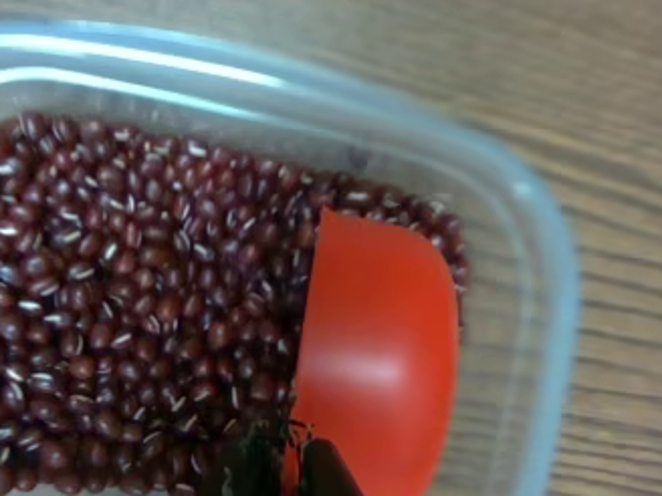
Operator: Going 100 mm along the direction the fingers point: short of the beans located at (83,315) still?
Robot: No.
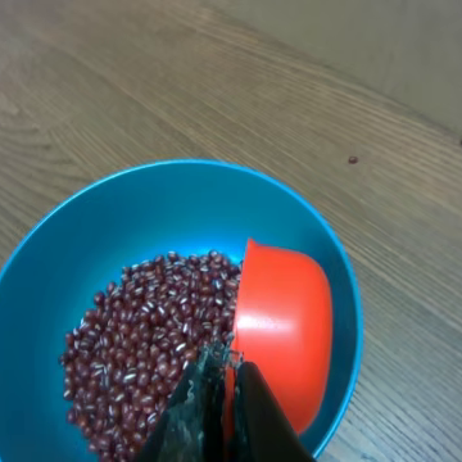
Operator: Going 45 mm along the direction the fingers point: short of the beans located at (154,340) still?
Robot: Yes.
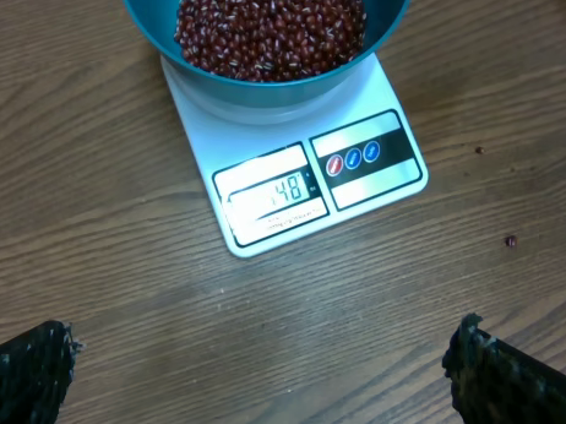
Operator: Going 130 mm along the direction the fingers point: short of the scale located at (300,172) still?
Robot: Yes.
